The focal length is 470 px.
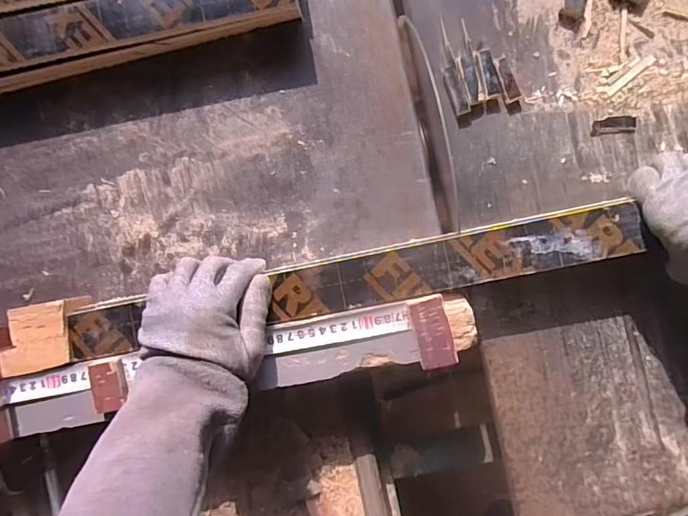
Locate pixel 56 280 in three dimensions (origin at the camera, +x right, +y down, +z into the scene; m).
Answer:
(-0.309, 0.022, 0.501)

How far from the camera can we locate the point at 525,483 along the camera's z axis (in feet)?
1.613

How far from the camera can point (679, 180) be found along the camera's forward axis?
392 mm

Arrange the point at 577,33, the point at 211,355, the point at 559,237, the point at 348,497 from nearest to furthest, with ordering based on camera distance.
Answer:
the point at 211,355 < the point at 559,237 < the point at 577,33 < the point at 348,497

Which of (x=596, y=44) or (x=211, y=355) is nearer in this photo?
(x=211, y=355)

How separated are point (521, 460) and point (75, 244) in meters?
0.517

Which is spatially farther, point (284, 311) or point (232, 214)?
point (232, 214)

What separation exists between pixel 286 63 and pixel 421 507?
111.3cm

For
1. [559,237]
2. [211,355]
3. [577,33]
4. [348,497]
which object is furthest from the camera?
[348,497]

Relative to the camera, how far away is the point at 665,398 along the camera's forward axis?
483 mm

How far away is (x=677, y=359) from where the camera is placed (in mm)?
479

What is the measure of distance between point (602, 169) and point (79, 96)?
56.1 cm

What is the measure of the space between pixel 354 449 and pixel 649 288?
35.4 cm

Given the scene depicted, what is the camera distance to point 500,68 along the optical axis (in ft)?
1.544

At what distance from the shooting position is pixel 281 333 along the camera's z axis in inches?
17.13

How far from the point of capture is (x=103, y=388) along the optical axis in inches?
17.07

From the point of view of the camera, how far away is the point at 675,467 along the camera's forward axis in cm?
48.4

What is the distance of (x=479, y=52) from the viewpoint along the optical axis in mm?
459

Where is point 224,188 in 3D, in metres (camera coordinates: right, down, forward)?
(-0.127, -0.076, 0.489)

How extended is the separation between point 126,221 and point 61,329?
124mm

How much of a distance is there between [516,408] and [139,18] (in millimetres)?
535

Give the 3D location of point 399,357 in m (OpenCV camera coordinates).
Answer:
(0.049, 0.087, 0.429)

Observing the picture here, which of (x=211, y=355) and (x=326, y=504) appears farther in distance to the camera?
(x=326, y=504)
